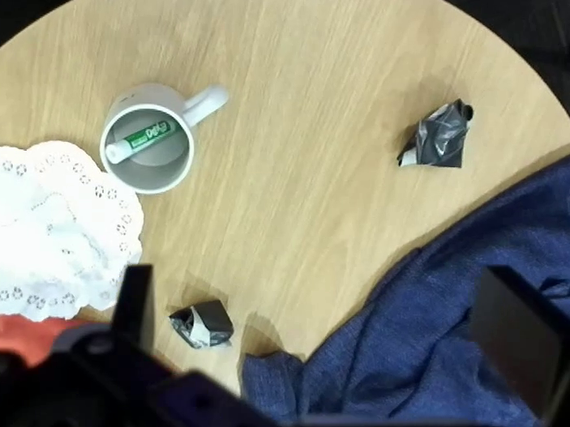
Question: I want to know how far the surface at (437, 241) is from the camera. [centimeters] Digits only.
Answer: 73.9

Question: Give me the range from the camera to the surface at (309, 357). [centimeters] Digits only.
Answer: 77.6

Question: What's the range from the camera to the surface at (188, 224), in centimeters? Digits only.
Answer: 69.0

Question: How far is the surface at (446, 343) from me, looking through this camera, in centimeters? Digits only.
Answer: 75.3

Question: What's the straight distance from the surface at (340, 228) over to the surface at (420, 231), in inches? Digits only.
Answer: 3.8

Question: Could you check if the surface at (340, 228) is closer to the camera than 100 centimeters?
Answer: Yes.

